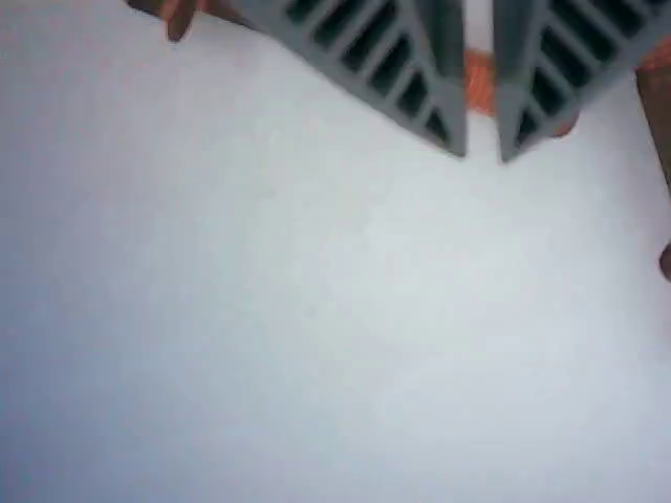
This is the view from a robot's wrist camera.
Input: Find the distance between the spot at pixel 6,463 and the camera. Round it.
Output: 8 inches
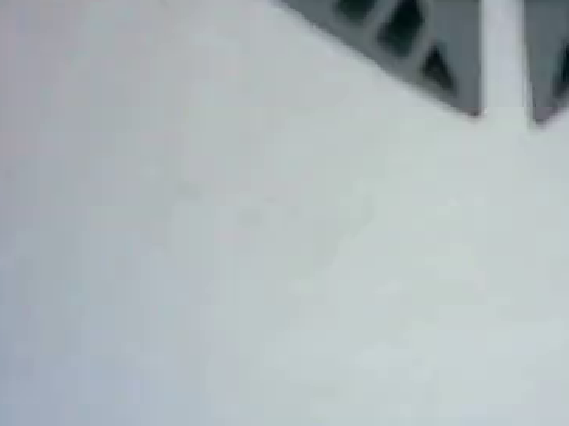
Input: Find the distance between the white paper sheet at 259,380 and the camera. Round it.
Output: 7 inches
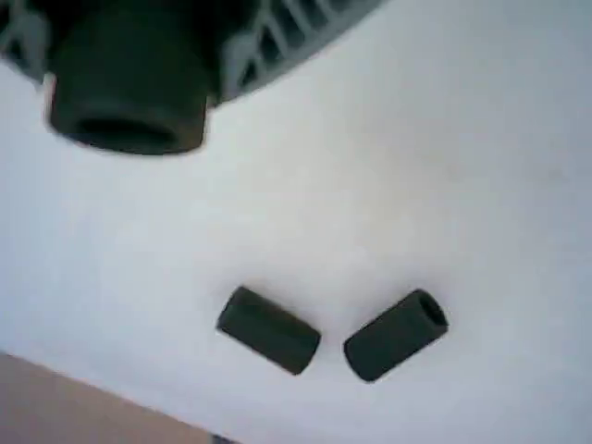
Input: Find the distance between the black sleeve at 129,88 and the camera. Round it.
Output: 3 inches
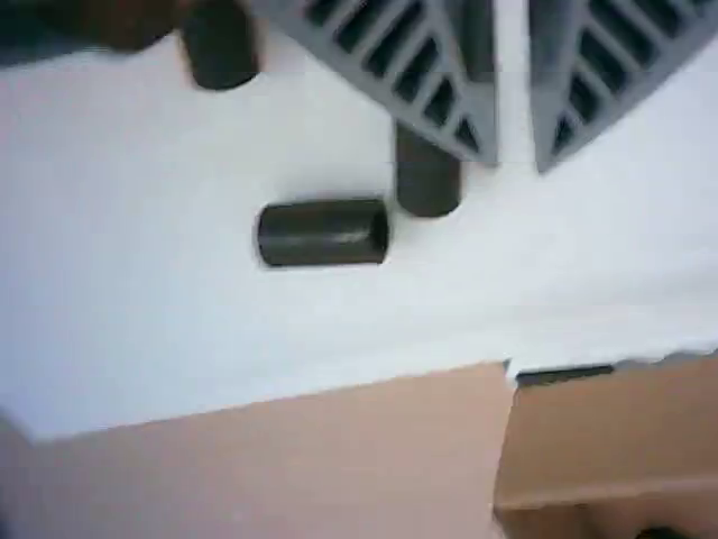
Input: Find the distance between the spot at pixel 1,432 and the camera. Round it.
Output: 8 inches
